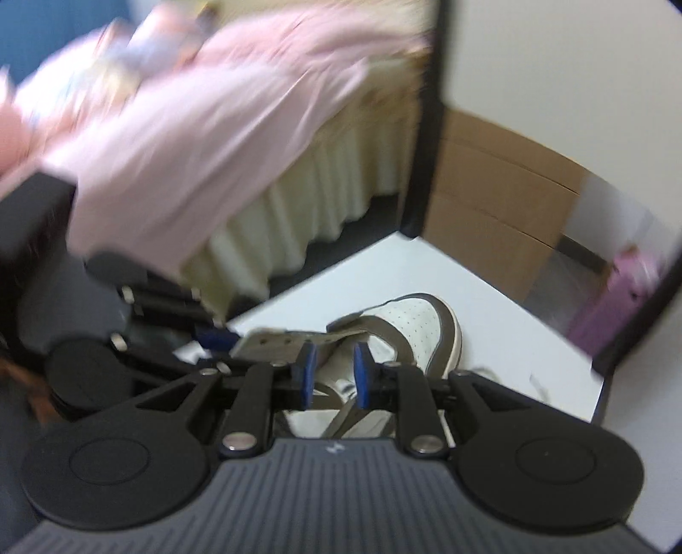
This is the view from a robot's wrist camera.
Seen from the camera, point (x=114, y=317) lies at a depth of 12.6 cm.
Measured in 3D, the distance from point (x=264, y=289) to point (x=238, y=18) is 69.2 cm.
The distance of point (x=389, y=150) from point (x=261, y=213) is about 47.5 cm.
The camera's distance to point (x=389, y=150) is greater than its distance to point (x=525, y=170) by 32.6 cm.
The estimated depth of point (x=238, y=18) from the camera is 58.8 cm.
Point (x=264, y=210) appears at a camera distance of 60.1 cm.
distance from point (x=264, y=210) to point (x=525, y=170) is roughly 53.8 cm
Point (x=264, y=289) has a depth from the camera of 61.3 cm.
